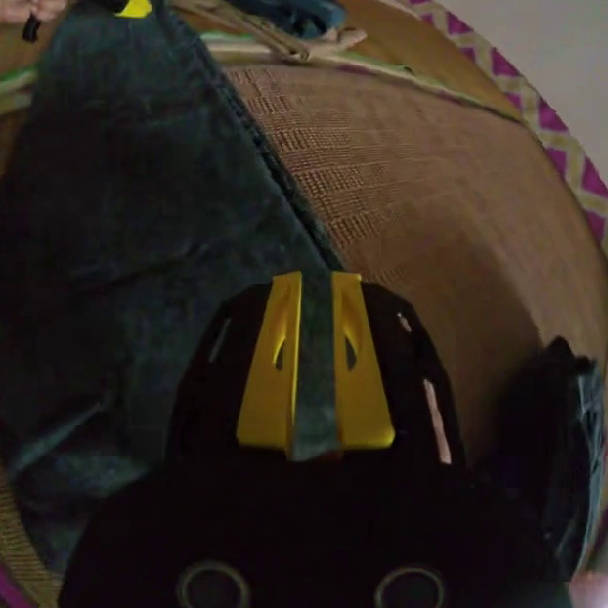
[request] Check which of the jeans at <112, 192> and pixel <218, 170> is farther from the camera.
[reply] Pixel <218, 170>.
